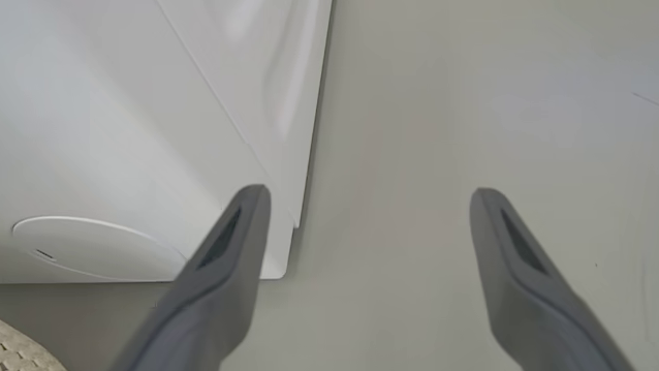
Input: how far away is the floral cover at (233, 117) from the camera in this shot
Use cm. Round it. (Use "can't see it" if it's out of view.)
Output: can't see it
